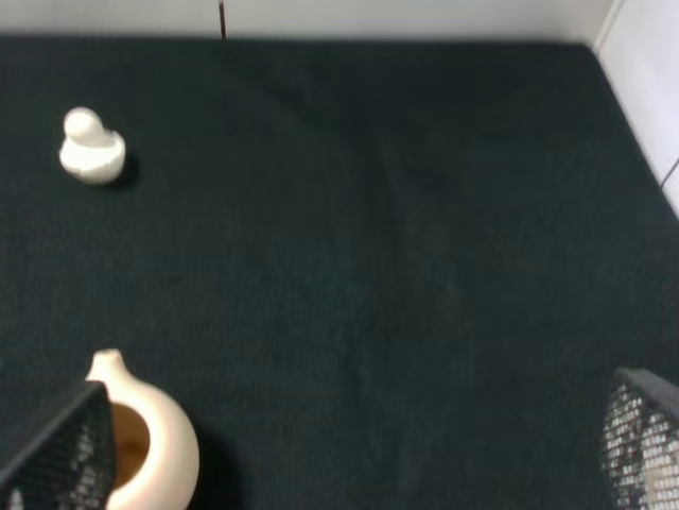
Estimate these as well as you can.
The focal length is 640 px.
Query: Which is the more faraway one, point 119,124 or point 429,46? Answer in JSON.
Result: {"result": "point 429,46"}
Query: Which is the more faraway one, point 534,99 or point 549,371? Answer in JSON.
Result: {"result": "point 534,99"}
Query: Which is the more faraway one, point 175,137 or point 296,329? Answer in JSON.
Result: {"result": "point 175,137"}
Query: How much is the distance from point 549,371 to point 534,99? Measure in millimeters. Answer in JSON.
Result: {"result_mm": 284}
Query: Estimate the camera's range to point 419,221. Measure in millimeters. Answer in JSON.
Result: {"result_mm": 493}
